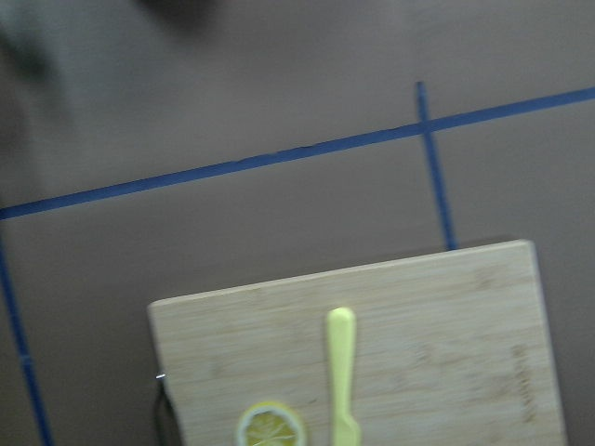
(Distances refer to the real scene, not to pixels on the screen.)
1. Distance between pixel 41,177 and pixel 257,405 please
Around 28.2 centimeters, point to point.
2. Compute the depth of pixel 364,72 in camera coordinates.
Maybe 37.4 centimeters.
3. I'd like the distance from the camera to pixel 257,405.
That's 37.6 centimeters.
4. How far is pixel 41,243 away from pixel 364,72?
Straight line: 32.9 centimeters.
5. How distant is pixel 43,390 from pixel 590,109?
About 55.0 centimeters, straight-line.
